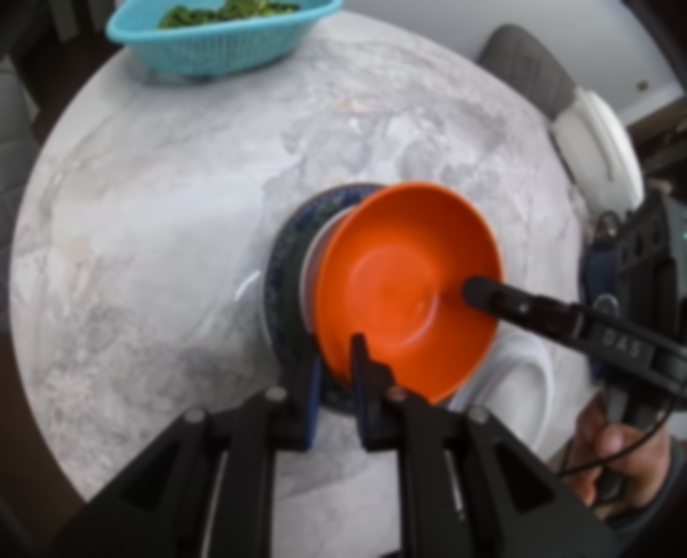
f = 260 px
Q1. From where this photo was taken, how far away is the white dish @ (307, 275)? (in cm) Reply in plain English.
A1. The camera is 13.5 centimetres from the white dish @ (307, 275).

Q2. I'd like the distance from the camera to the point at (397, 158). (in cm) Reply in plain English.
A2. I'd say 24.6 centimetres.

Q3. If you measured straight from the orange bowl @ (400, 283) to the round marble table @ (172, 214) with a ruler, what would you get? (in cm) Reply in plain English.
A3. The distance is about 17.5 centimetres.

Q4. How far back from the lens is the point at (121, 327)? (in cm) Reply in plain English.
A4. 15.1 centimetres or so.

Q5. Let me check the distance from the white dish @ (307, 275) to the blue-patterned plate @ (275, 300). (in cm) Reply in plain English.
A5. About 2.1 centimetres apart.

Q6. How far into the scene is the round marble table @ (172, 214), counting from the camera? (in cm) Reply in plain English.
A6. Maybe 17.6 centimetres.

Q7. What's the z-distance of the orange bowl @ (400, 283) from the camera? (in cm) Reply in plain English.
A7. About 15.8 centimetres.

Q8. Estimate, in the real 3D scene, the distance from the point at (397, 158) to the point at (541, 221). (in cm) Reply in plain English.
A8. That's roughly 28.0 centimetres.

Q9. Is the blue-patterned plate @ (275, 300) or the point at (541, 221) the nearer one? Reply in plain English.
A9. The nearer one is the blue-patterned plate @ (275, 300).

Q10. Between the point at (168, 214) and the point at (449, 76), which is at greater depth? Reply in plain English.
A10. My answer is the point at (449, 76).

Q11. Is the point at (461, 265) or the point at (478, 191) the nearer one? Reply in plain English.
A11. The point at (461, 265), by the look of it.

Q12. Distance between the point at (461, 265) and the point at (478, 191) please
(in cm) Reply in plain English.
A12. Roughly 18.5 centimetres.

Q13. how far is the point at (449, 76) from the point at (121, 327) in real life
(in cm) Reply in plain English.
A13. The distance is about 54.2 centimetres.

